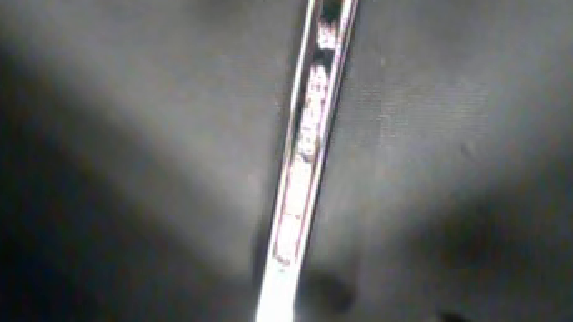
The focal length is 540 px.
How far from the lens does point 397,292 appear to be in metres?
0.146

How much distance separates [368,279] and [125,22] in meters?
0.088

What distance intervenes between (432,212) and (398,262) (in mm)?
17

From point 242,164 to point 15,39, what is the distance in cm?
6.0

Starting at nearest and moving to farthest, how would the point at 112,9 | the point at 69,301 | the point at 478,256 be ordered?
the point at 112,9
the point at 478,256
the point at 69,301

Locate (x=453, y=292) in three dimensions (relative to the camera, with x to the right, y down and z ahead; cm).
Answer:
(4.3, 3.4, 14.3)

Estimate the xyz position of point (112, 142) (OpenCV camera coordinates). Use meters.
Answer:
(-0.043, -0.005, 0.133)

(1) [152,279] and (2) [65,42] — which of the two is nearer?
(2) [65,42]

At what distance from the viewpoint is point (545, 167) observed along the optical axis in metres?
0.121

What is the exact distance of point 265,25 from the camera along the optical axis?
113 mm

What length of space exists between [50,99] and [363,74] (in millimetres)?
75

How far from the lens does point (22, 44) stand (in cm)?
12.2

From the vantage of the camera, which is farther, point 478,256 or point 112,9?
point 478,256

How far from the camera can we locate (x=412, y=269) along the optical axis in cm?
14.1

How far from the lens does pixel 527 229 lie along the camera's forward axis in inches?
5.11

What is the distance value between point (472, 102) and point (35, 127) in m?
0.104

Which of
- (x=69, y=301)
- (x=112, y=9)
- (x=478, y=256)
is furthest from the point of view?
(x=69, y=301)

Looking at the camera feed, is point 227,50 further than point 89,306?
No

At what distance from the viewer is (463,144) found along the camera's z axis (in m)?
0.121

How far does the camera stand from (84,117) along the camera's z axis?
5.13 inches

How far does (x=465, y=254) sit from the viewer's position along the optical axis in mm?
136

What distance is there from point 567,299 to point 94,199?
12.4 centimetres

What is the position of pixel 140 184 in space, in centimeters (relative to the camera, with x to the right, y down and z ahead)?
(-3.8, 0.6, 13.8)
